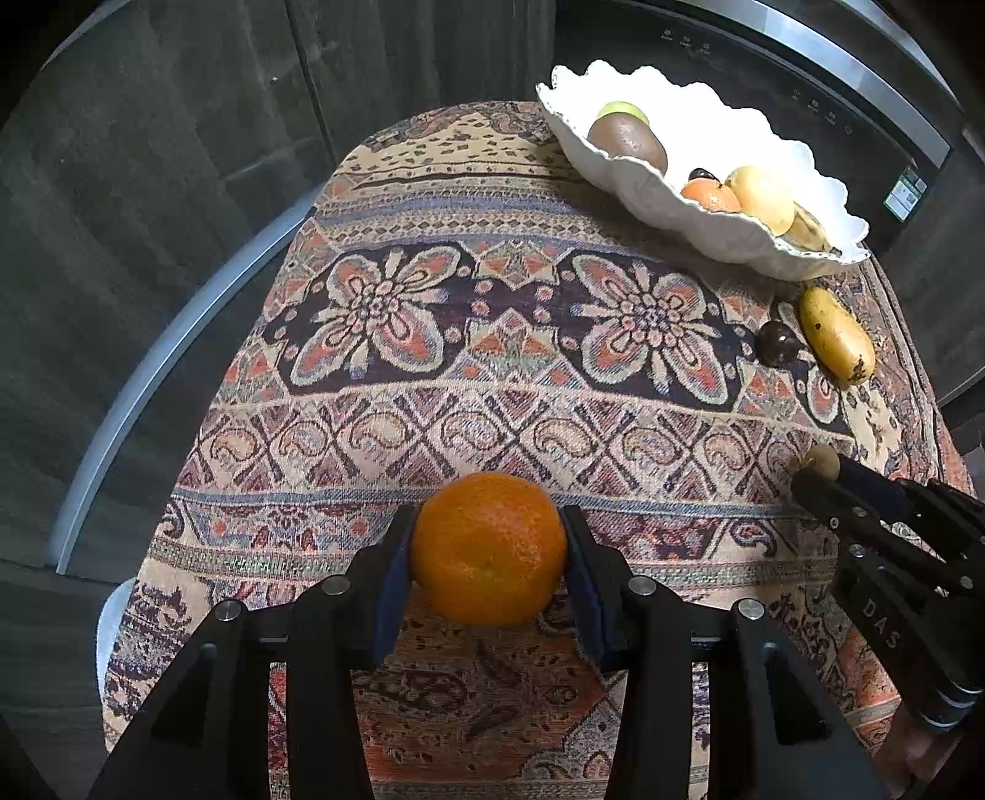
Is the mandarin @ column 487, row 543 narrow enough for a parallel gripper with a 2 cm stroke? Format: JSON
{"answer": false}
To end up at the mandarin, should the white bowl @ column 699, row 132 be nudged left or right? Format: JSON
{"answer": "left"}
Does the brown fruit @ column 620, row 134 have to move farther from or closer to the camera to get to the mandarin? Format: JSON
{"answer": "closer"}
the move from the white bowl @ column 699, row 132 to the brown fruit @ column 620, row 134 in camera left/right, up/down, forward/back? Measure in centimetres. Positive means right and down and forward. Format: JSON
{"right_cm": -12.1, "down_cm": 9.4, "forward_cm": -6.0}
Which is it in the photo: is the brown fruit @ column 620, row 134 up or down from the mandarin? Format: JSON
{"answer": "up"}
